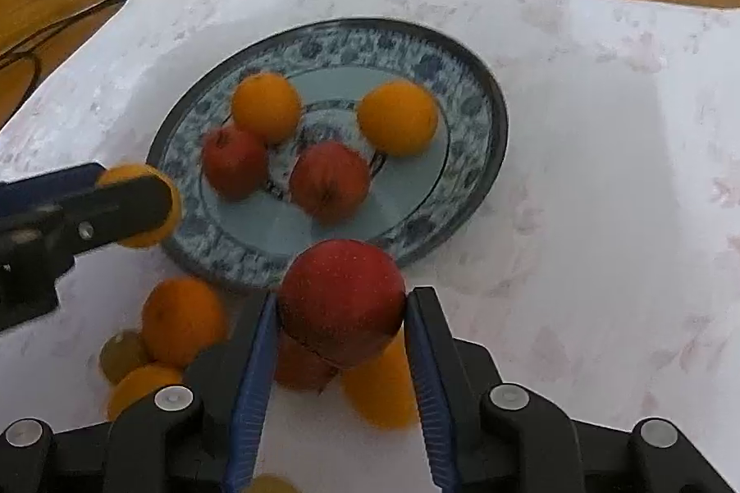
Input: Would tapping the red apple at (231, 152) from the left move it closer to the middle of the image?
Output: yes
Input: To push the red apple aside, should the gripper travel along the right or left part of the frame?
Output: left
